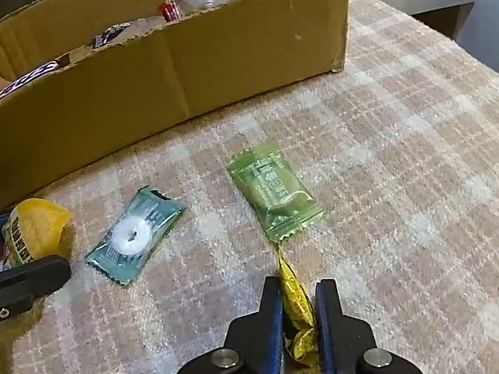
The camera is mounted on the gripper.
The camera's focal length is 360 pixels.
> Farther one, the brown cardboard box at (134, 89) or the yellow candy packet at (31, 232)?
The brown cardboard box
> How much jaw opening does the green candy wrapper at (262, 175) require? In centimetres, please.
2.3 centimetres
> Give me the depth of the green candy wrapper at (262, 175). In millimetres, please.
155 millimetres
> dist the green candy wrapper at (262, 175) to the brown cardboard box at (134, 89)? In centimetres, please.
7.3 centimetres
